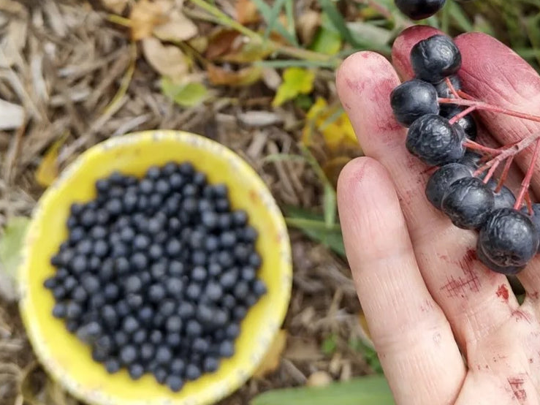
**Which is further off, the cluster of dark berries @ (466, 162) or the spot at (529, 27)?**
The spot at (529, 27).

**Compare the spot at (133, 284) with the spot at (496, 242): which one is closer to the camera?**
The spot at (496, 242).

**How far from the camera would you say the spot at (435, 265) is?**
Roughly 0.333 meters.

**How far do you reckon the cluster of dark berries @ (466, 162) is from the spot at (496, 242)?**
Roughly 0.026 meters.

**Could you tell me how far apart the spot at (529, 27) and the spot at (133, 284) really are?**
Roughly 0.198 meters.

